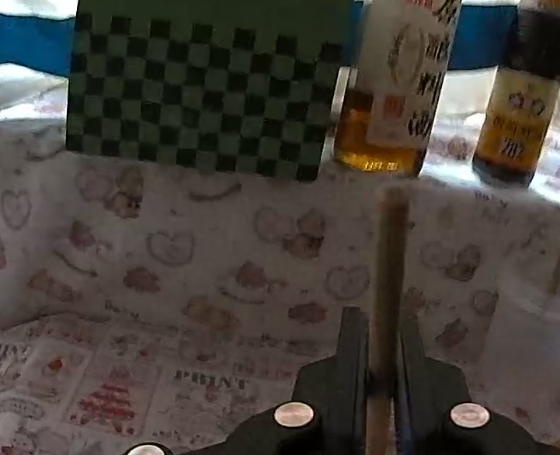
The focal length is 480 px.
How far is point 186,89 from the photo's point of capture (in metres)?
0.285

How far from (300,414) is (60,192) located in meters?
0.301

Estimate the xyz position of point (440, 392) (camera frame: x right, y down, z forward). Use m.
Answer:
(0.030, 0.032, 0.085)

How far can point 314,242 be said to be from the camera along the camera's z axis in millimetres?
348

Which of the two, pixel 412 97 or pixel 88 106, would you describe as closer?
pixel 88 106

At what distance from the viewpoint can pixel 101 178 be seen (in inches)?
12.74

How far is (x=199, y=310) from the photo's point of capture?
37.3 cm

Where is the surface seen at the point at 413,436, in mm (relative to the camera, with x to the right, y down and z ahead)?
(21, 36, 74)

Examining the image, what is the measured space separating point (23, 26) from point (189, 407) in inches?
12.10

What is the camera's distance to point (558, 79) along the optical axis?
34.7 cm

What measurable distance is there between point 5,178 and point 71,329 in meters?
0.127

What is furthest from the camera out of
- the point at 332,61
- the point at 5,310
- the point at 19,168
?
the point at 5,310

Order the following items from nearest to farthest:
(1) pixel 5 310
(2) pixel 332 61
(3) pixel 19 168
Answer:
1. (2) pixel 332 61
2. (3) pixel 19 168
3. (1) pixel 5 310

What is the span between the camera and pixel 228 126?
0.297 meters

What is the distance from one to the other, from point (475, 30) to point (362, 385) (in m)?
0.365

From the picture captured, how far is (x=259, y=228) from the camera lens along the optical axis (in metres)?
0.341

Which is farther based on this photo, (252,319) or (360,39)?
(252,319)

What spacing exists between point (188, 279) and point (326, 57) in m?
0.189

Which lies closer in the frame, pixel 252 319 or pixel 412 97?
pixel 412 97

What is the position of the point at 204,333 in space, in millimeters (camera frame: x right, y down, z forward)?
(-63, 86, 382)

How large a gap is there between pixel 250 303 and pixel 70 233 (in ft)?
0.490

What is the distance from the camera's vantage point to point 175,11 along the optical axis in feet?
0.864

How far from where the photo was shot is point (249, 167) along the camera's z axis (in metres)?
0.309
